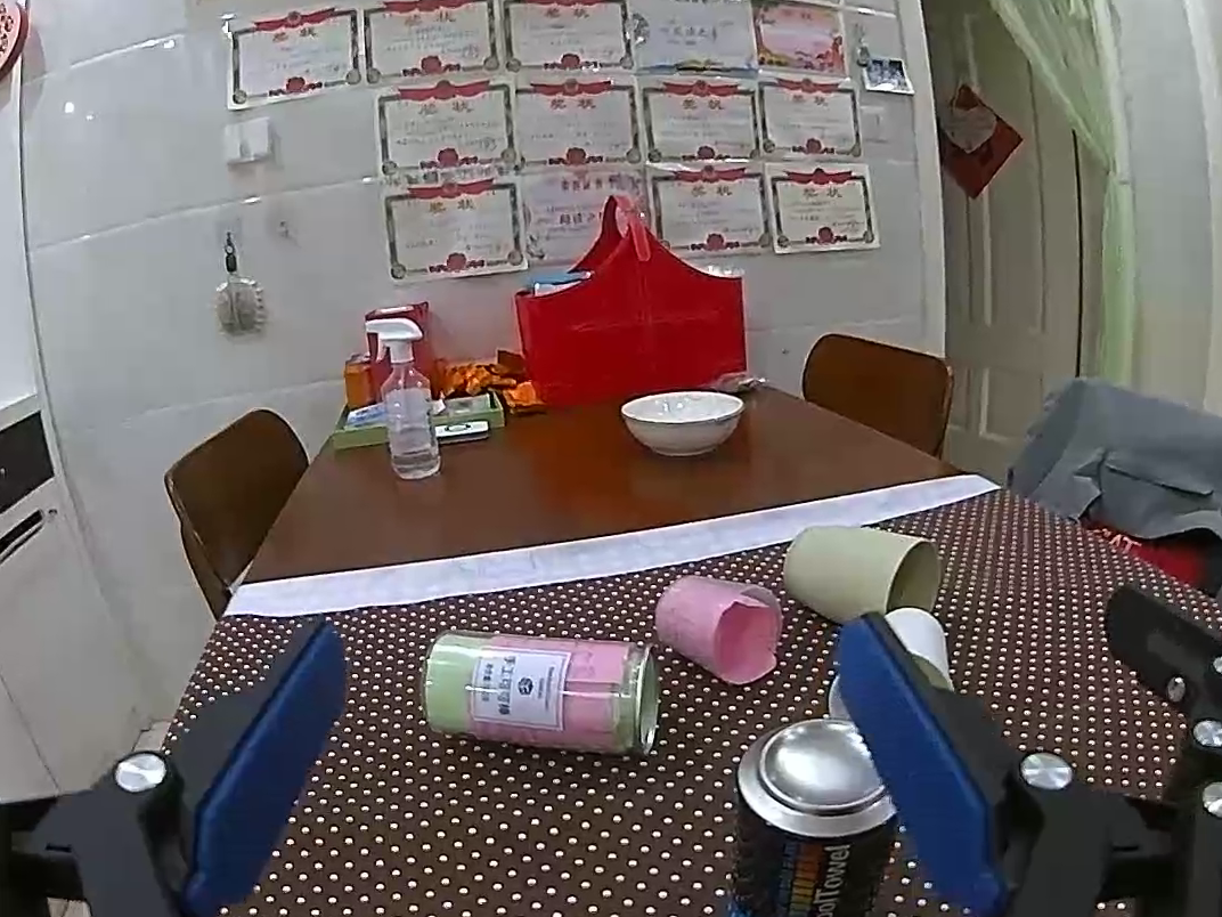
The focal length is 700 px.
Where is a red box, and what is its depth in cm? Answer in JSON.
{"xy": [649, 321], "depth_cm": 125.5}
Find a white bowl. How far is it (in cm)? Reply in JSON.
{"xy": [681, 433], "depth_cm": 90.5}
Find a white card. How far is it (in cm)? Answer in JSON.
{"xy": [440, 124], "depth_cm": 127.9}
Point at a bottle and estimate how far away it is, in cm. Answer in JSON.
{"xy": [408, 392], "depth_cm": 92.2}
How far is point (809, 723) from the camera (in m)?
0.243
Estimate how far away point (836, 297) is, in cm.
154.9
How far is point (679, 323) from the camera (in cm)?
126.8
